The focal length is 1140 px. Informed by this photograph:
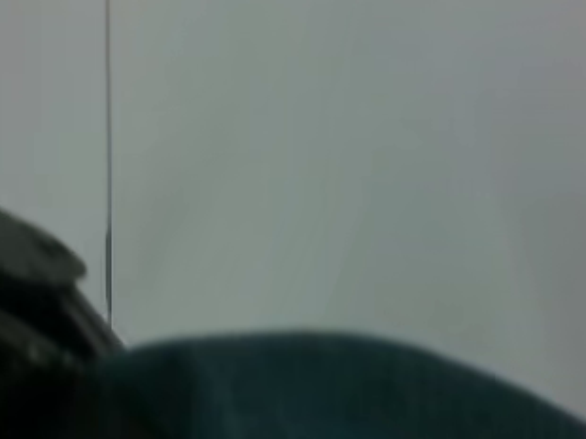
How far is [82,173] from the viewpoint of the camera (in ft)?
2.132

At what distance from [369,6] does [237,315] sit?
173 millimetres

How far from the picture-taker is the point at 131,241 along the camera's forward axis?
23.98 inches

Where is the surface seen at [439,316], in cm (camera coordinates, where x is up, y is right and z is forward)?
(-3.5, 5.3, 41.0)

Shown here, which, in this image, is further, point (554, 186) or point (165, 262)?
point (165, 262)

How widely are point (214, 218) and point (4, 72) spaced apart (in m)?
0.247

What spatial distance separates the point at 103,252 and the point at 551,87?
0.348 m

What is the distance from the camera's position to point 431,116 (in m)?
0.398

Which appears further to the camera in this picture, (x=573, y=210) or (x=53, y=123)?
(x=53, y=123)

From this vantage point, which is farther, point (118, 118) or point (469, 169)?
point (118, 118)

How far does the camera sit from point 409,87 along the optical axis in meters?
0.406

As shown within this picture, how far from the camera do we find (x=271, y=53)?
0.473 metres

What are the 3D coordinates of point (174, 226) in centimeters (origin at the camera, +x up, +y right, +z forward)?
(-0.3, -5.9, 56.7)

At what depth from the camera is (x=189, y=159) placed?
0.544 metres

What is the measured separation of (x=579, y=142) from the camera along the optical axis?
34.6cm

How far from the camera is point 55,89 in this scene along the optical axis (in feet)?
2.165

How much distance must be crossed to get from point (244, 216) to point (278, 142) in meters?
0.046

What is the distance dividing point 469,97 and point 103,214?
12.00 inches

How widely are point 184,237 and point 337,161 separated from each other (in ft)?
0.451

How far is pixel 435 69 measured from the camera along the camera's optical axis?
0.394 m

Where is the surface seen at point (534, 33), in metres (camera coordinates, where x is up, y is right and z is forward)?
(0.057, 0.073, 0.356)
